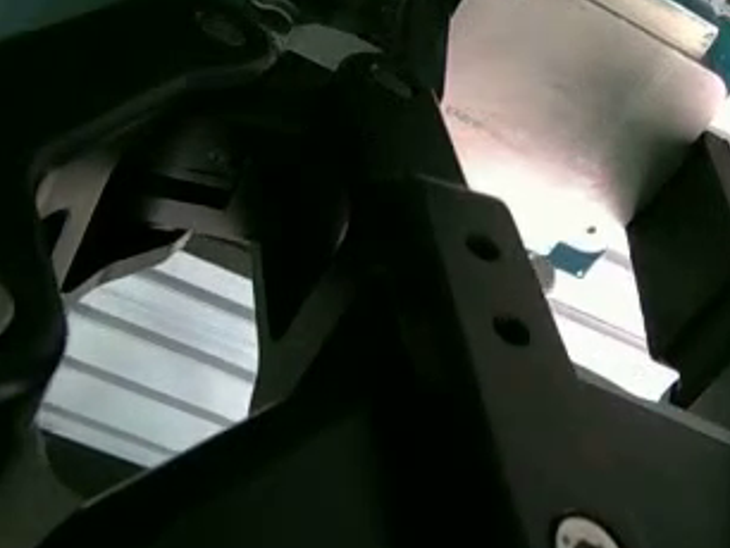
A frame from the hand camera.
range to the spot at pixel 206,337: 50 centimeters
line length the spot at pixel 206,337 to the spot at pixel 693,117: 39 centimeters
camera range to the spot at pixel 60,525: 7 centimeters
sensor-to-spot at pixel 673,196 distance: 14 centimeters
